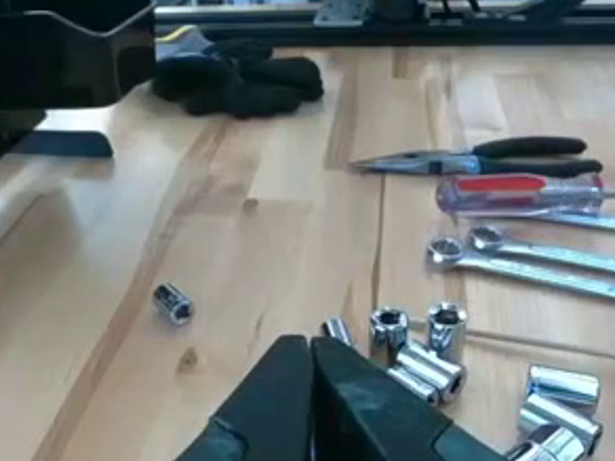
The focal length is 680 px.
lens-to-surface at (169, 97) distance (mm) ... 577
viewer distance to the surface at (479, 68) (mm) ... 639
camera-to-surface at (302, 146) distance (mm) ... 509
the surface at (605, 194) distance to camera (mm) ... 429
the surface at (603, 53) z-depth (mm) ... 659
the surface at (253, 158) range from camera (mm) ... 494
